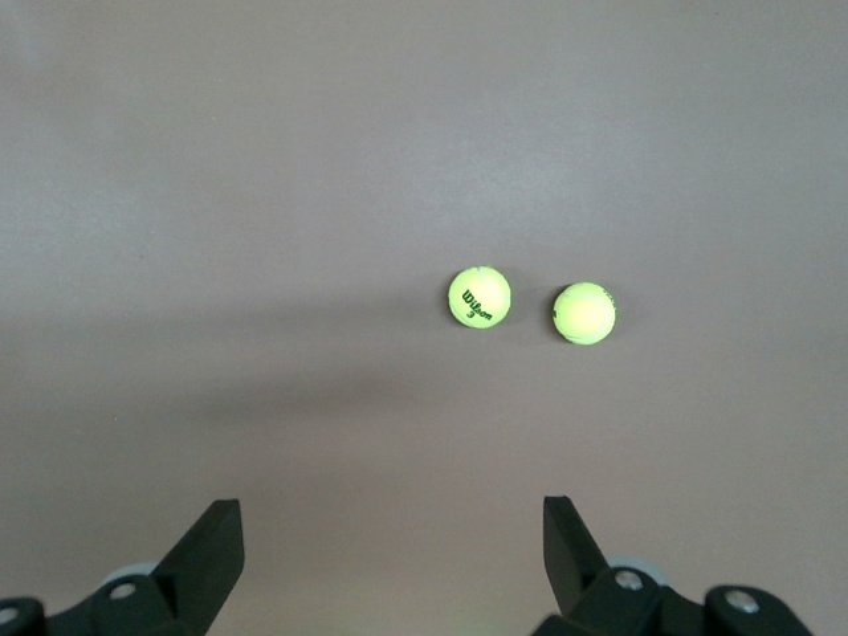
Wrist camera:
TCP to the tennis ball near (478, 294) along tool axis (millimeters): 376
lateral correction for the tennis ball near (478, 294): right
the tennis ball near (478, 294) vertical alignment error from the gripper axis, hand camera (millimeters): up 43
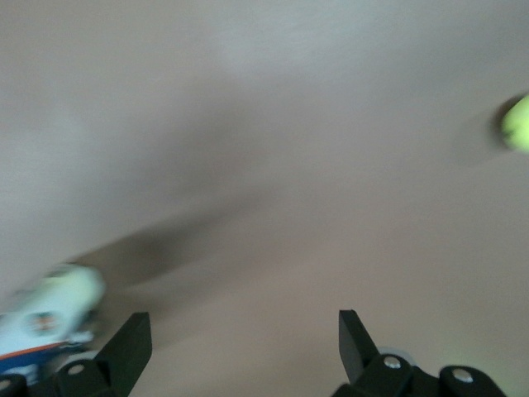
TCP to the tennis ball near (515, 123) along tool axis (millimeters): 219
lateral correction for the tennis ball near (515, 123): right
the tennis ball near (515, 123) vertical alignment error from the gripper axis, hand camera (millimeters): up 124
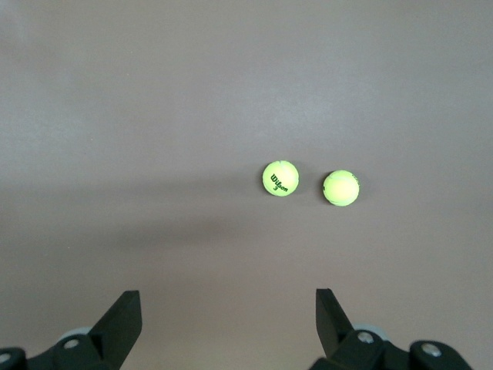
TCP to the tennis ball near (280, 177) along tool axis (millimeters): 378
lateral correction for the tennis ball near (280, 177): right
the tennis ball near (280, 177) vertical alignment error from the gripper axis, hand camera (millimeters): up 32
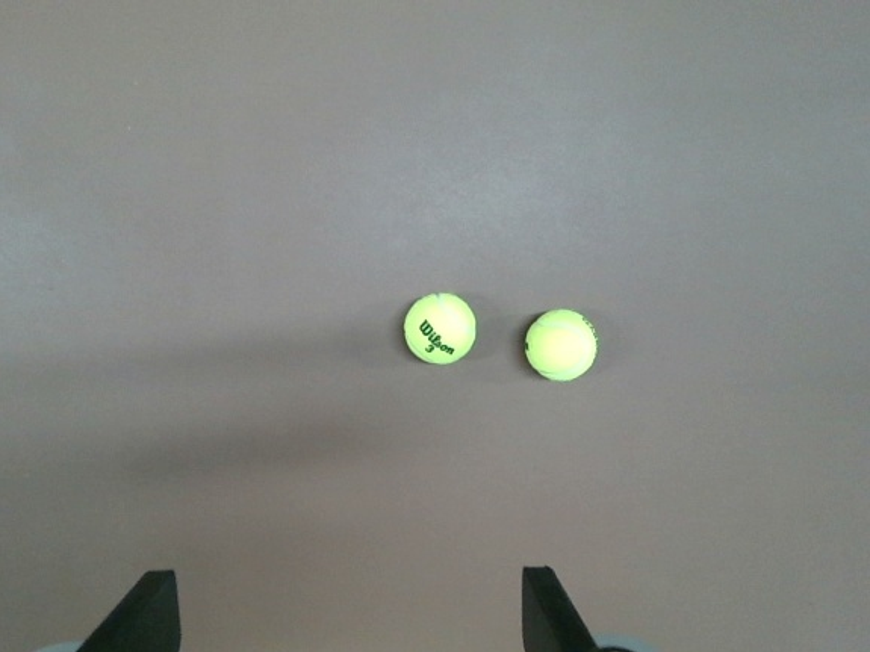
TCP to the tennis ball near (441, 324) along tool axis (millimeters): 372
lateral correction for the tennis ball near (441, 324): right
the tennis ball near (441, 324) vertical alignment error from the gripper axis, hand camera (millimeters): up 54
